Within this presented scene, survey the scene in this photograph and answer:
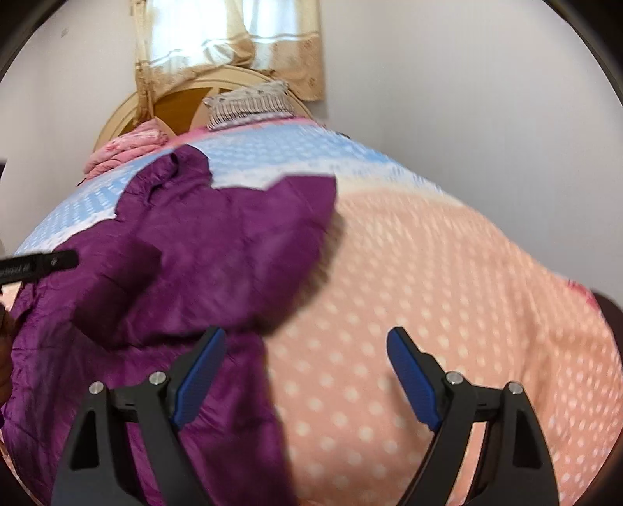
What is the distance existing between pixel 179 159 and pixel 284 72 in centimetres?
150.0

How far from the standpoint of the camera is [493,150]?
0.74m

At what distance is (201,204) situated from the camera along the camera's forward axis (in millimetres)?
353

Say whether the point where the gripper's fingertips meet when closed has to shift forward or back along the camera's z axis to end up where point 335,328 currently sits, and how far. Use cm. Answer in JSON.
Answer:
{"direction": "forward", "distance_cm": 5.0}

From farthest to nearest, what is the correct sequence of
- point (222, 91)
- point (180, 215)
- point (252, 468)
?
point (222, 91) > point (180, 215) > point (252, 468)

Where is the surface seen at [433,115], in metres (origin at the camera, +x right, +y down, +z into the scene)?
(0.761, -0.892, 1.055)

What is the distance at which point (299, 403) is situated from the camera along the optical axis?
0.13 meters

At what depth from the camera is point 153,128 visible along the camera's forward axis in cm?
119.6

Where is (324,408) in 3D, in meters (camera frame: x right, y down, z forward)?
(0.012, 0.089, 0.130)

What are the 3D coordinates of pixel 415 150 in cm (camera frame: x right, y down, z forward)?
(74.9, -78.1, 135.7)

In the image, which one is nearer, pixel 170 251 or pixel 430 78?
pixel 170 251

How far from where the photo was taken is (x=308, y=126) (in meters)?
1.00

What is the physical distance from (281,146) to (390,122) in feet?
4.38

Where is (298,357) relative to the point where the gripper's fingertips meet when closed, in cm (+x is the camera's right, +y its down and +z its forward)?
(-0.5, 2.8, 3.1)

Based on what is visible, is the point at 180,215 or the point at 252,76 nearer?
the point at 180,215

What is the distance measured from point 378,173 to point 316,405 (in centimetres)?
46.3

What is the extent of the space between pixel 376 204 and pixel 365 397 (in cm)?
27.6

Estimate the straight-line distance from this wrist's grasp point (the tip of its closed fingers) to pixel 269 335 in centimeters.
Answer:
5.5

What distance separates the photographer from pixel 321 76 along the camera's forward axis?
1375 millimetres

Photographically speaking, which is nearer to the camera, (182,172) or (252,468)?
(252,468)

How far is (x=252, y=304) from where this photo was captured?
16.9cm

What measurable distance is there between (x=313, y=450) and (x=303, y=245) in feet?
0.50

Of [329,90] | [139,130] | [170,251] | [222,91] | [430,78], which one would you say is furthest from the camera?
[329,90]

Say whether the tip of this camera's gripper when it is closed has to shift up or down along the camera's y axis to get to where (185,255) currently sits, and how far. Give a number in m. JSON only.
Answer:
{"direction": "up", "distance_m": 0.049}

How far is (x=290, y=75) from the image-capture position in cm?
136.1

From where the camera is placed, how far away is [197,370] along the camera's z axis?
77mm

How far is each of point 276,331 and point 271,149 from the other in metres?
0.62
